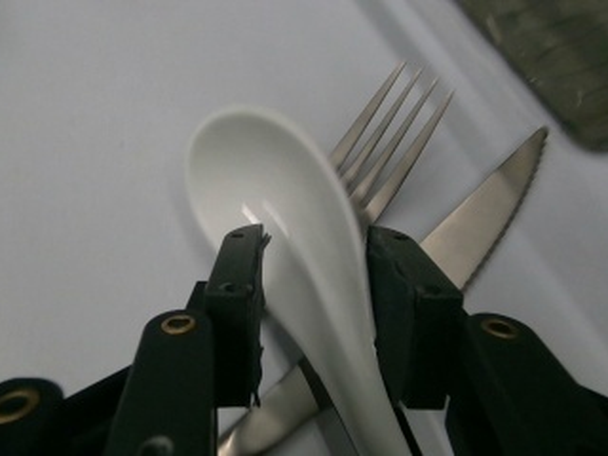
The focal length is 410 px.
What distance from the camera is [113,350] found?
0.369 ft

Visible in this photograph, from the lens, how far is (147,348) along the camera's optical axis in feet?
0.192

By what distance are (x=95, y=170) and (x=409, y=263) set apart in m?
0.109

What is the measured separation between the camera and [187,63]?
0.150 metres

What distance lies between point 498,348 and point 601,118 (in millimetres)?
96

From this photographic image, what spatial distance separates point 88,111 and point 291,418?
124 millimetres

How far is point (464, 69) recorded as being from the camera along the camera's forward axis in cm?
14.7

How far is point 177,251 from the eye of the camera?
0.405 feet

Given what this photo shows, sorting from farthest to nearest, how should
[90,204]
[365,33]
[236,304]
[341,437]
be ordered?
[365,33], [90,204], [341,437], [236,304]

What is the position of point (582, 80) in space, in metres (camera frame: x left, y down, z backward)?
(-0.079, -0.042, -0.124)

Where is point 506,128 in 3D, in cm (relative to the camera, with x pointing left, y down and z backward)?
(-6.5, -3.2, -13.8)

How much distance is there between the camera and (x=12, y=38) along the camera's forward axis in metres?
0.157

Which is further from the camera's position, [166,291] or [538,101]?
[538,101]

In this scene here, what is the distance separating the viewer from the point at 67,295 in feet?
0.389

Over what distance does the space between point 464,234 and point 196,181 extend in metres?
0.080

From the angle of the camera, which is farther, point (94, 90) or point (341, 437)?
point (94, 90)

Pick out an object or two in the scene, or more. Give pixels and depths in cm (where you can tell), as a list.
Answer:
- serrated knife (487, 204): 12.6 cm
- glossy white spoon (289, 204)
- white ceramic soup spoon (299, 236)
- silver fork (388, 143): 13.6 cm

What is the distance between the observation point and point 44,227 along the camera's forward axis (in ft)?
0.416
